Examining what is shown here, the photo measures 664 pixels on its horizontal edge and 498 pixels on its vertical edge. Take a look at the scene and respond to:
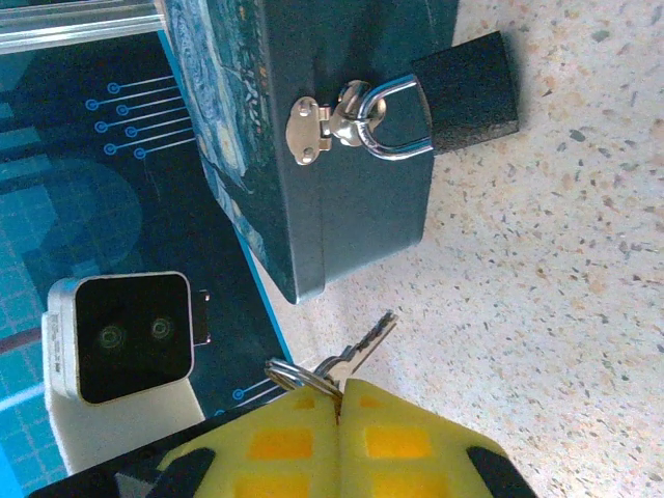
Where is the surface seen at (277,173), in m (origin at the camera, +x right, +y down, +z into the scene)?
(-0.019, -0.027, 0.140)

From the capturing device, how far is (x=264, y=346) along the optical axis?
27.85 inches

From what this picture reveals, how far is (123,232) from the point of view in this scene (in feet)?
2.10

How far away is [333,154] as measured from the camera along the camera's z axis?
0.14m

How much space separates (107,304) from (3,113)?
0.65 metres

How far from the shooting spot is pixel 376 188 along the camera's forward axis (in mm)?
168

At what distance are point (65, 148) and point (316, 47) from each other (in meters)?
0.65

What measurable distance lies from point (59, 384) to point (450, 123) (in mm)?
155

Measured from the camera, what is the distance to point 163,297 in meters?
0.15

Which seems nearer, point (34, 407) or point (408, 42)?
point (408, 42)

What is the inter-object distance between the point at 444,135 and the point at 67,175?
66.1 cm

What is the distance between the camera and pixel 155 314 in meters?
0.15

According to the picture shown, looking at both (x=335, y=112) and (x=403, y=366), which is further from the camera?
(x=403, y=366)

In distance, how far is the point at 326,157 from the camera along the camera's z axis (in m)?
0.14

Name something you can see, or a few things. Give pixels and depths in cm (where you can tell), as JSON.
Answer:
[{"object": "key blade", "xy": [366, 344]}, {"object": "dark blue box", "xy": [311, 155], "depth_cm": 13.8}, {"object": "key ring", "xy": [300, 374]}, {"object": "small dark padlock", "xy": [470, 91], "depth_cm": 12.6}]

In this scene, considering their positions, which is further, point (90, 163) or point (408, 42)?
point (90, 163)

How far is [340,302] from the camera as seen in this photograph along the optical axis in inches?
13.53

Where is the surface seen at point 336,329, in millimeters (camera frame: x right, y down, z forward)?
(3, 71, 381)
